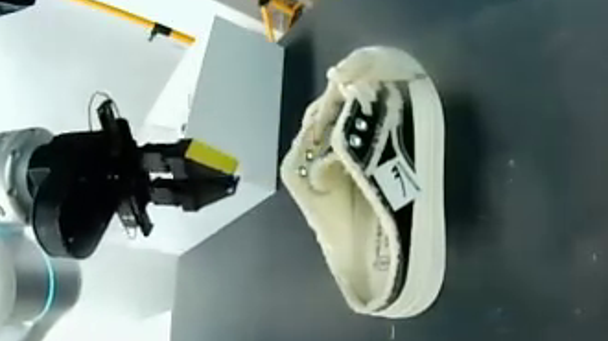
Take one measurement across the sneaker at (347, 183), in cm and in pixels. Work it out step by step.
Actual span ≈ 12.5 cm
Edge pixels: (286, 184), (443, 182)
Apparent span = √((443 − 286)² + (184 − 182)²) = 157 px
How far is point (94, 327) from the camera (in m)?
1.34
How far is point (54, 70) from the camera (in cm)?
141.6
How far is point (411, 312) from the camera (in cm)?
28.7
